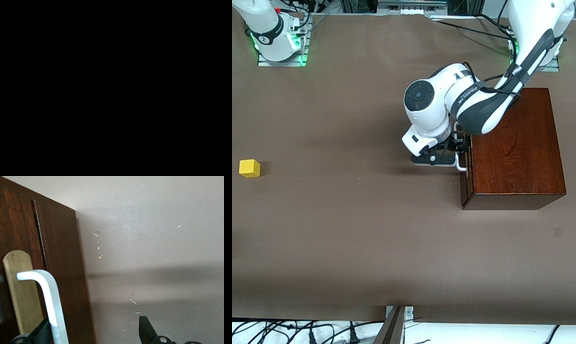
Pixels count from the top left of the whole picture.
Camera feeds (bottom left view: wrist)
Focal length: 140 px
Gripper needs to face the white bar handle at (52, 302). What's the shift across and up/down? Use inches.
Left 1.5 inches, up 1.3 inches
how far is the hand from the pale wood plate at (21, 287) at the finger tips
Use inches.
Approx. 3.4 inches
